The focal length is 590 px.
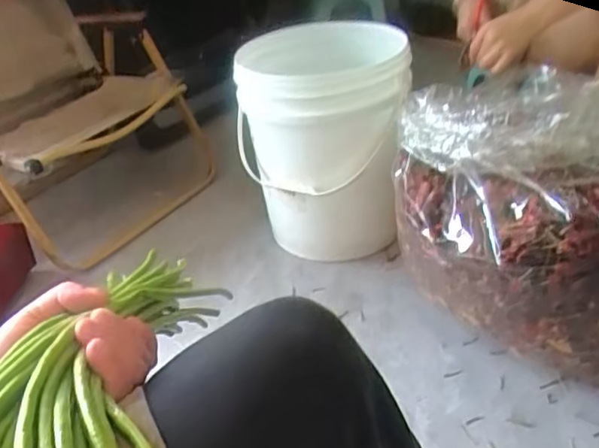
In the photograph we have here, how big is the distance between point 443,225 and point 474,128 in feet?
0.435

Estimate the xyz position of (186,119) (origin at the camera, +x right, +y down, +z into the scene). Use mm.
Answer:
(-308, -287, 1610)

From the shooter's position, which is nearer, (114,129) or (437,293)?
(437,293)

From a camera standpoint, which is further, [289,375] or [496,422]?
[496,422]

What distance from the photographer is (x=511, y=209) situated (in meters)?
0.701

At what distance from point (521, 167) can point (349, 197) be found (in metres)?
0.392

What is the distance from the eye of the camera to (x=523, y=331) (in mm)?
794

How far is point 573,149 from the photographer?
69.7 cm

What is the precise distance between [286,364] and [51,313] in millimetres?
160

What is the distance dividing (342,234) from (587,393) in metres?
0.491

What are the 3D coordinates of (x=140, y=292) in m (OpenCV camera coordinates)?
(-0.114, 0.049, 0.422)

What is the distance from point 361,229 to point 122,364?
815 millimetres

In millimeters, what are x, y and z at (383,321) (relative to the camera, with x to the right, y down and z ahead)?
(146, 169, 1021)

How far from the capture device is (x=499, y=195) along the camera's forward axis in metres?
0.723

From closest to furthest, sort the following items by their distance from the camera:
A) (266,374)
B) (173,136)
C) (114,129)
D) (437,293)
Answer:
(266,374) < (437,293) < (114,129) < (173,136)

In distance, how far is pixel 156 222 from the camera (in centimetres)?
141.7

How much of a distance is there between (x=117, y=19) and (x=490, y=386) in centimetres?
106.9

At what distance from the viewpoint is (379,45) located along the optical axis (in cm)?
113.5

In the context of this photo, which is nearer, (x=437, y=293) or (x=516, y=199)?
(x=516, y=199)

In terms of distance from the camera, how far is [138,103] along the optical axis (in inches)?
47.51

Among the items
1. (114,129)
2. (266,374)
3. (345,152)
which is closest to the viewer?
(266,374)

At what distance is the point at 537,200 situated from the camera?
2.273 feet

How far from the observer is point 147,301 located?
0.435m
